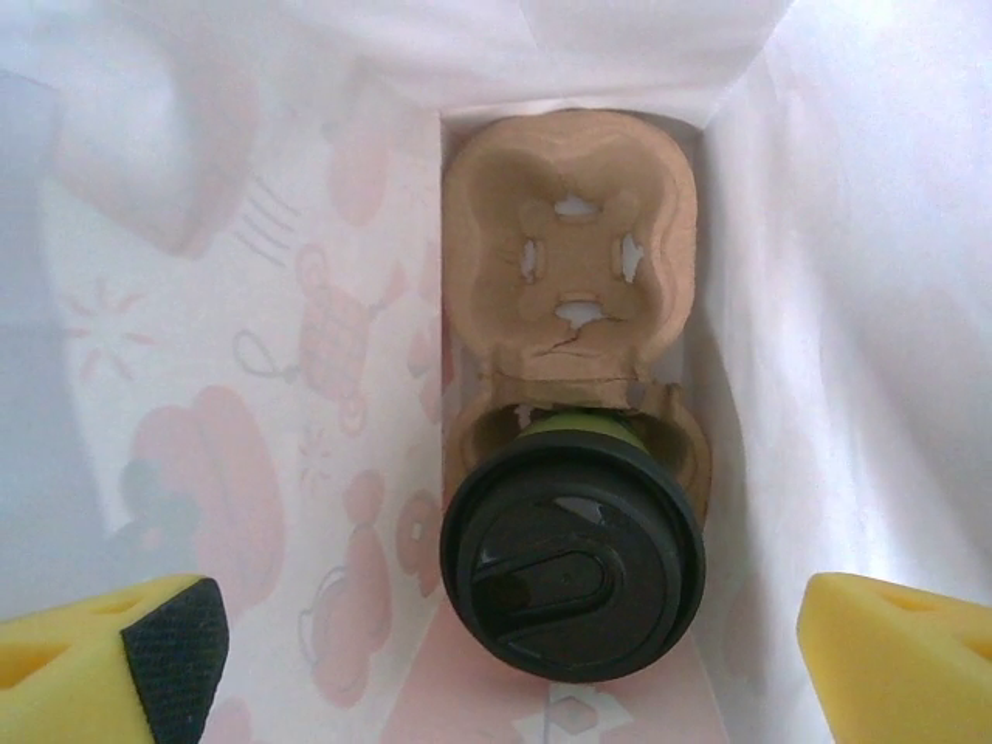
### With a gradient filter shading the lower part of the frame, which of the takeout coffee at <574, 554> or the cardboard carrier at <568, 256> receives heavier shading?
the takeout coffee

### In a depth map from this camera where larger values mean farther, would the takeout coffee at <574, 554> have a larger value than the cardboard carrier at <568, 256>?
no

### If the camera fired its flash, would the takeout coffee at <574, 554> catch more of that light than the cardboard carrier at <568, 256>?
yes

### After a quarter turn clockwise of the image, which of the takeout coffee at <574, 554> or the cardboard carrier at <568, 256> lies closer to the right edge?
the cardboard carrier

